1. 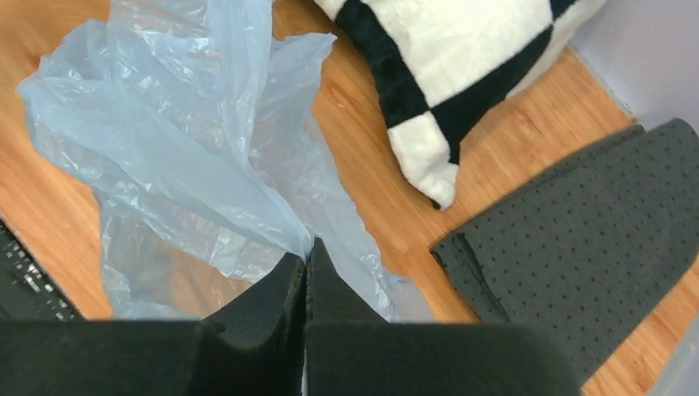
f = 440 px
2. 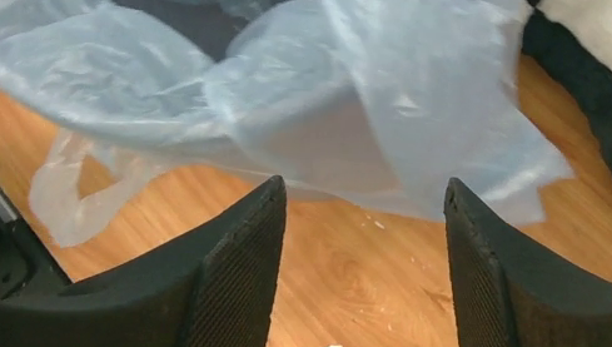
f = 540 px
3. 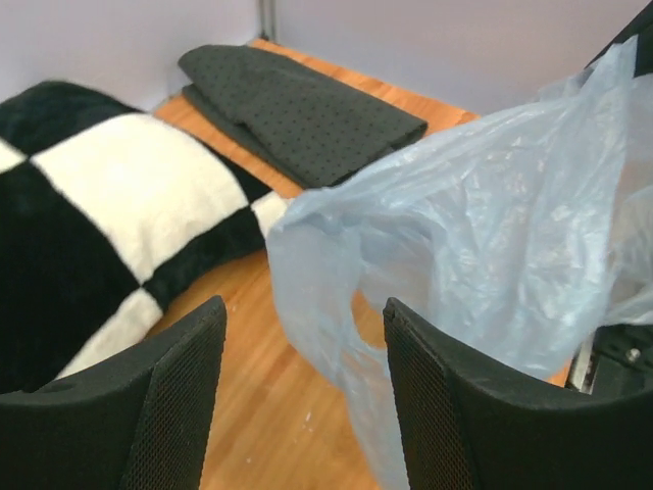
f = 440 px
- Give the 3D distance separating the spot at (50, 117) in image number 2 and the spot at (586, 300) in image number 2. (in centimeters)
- 20 cm
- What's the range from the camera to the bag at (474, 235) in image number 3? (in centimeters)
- 20 cm
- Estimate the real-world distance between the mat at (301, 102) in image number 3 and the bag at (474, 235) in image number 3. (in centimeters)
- 56 cm
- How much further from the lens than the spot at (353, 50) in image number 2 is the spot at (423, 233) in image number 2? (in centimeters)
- 27 cm
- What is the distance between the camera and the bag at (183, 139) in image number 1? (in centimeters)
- 16 cm
